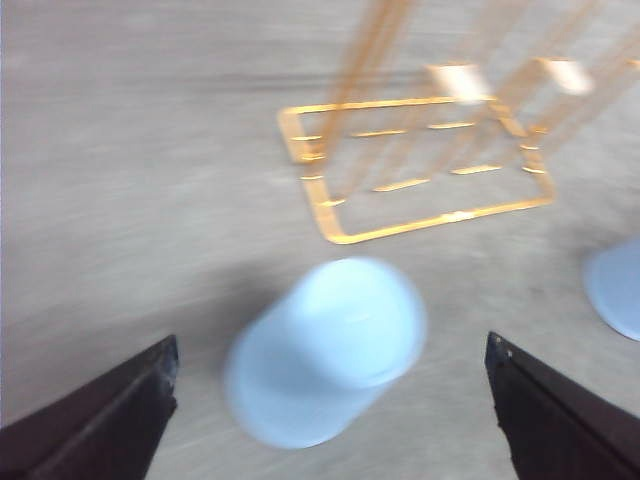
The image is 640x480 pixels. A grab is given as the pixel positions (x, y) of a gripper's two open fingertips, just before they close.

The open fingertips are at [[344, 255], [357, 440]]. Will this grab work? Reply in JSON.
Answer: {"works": true}

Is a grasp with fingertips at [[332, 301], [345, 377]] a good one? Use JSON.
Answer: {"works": false, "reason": "too_narrow"}

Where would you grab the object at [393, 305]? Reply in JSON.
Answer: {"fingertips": [[269, 285], [383, 414]]}

